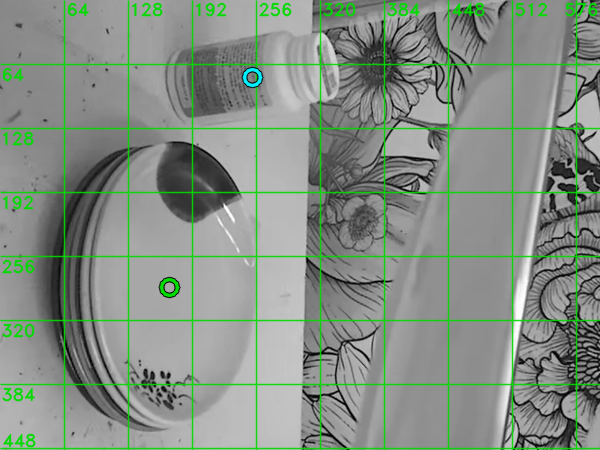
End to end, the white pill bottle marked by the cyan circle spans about 113 millimetres.
